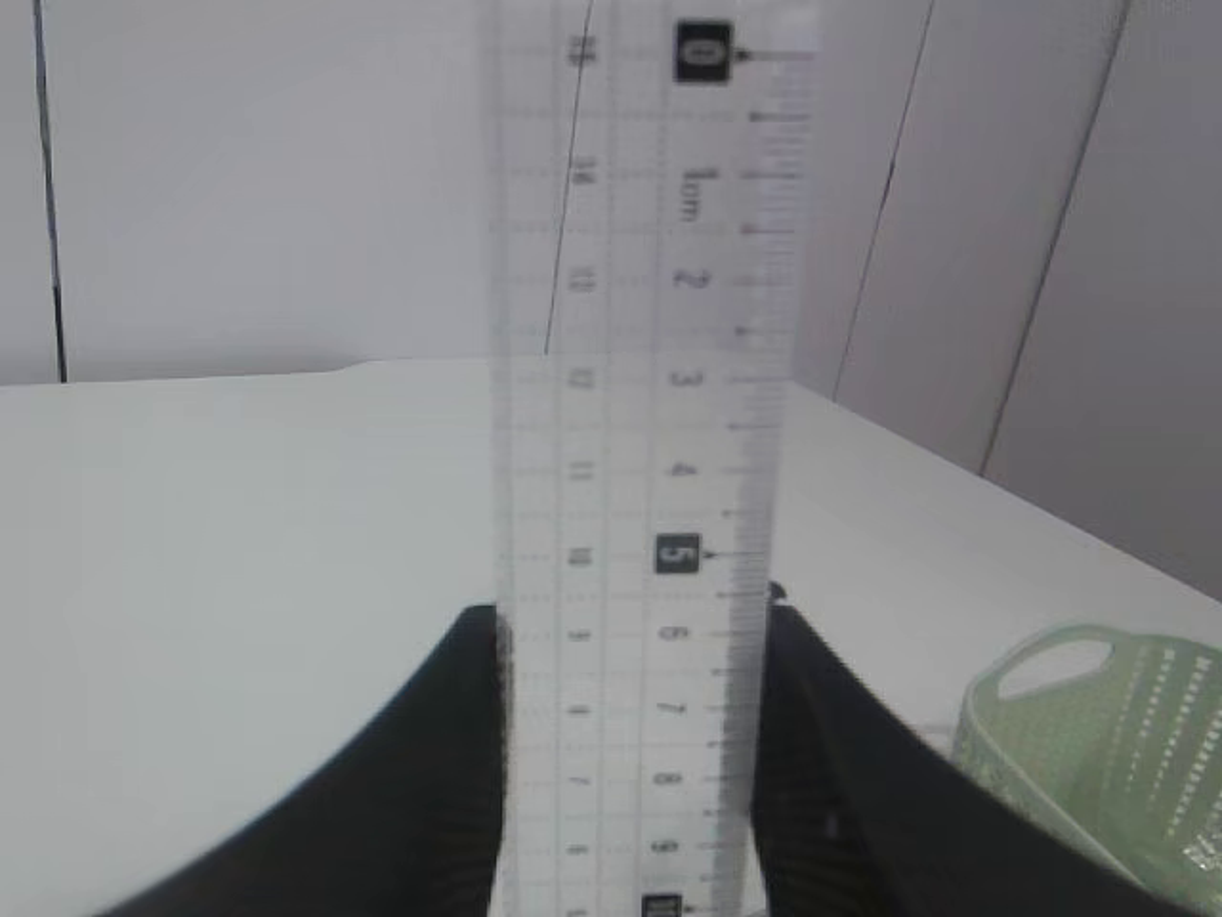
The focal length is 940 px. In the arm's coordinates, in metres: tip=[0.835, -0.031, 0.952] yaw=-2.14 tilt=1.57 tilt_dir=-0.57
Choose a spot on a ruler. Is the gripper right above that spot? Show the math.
Ruler: at (640, 461)
Going straight down, the gripper lands at: (630, 673)
Offset right in the picture: about -0.005 m
Offset up in the picture: about -0.007 m, after correcting for the viewing angle (in raw pixels, the point is above the landing spot)
Picture right, in the arm's axes = (cos(yaw), sin(yaw)) = (cos(-2.14), sin(-2.14)) = (-0.539, -0.842)
Picture up, in the arm's axes = (-sin(yaw), cos(yaw)) = (0.842, -0.539)
Move = offset right * picture right + offset up * picture up = -0.005 * (-0.539, -0.842) + (-0.007) * (0.842, -0.539) = (-0.003, 0.008) m
Goal = tip + move = (0.835, -0.031) + (-0.003, 0.008) = (0.832, -0.023) m
Length of the move = sqrt((-0.003)^2 + 0.008^2) = 0.009 m
Lined up (within 0.02 m)? 0.009 < 0.02, so yes
